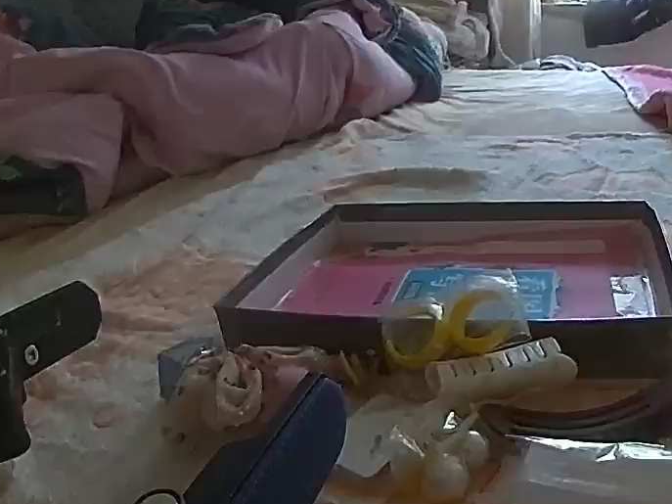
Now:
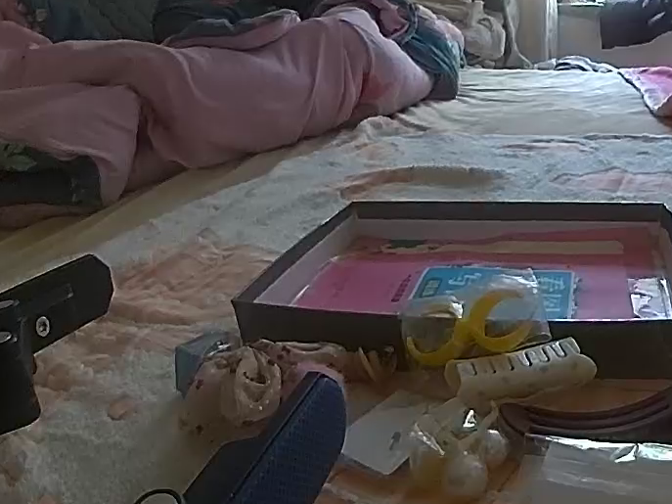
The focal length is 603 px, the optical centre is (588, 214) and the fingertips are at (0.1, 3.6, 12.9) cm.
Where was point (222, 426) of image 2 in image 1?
[204, 432]
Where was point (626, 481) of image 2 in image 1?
[607, 481]
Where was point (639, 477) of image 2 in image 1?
[619, 476]
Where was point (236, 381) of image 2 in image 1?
[217, 387]
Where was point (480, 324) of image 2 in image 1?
[460, 325]
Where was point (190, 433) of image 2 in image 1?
[173, 440]
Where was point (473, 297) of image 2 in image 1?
[454, 298]
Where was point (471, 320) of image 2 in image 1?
[450, 321]
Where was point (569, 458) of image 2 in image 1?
[550, 459]
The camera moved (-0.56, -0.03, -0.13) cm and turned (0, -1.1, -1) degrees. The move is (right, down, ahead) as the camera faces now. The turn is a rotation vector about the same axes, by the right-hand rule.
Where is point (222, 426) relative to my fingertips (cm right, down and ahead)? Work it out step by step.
Match in image 1: (204, 432)
Lens distortion: too large to triangulate
Depth ≈ 25.0 cm
Right of the camera ≈ -18.5 cm
Down from the camera ≈ 10.7 cm
Offset = (right, down, depth) - fingertips = (-18.5, 10.7, 25.0) - (0.1, 3.6, 12.9) = (-18.6, 7.1, 12.1) cm
Between the fingers? no
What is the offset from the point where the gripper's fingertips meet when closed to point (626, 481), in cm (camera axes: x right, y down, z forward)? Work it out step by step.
Match in image 1: (607, 481)
Lens distortion: too large to triangulate
Depth ≈ 23.4 cm
Right of the camera ≈ 1.6 cm
Down from the camera ≈ 11.1 cm
Offset = (right, down, depth) - fingertips = (1.6, 11.1, 23.4) - (0.1, 3.6, 12.9) = (1.5, 7.5, 10.5) cm
Between the fingers? no
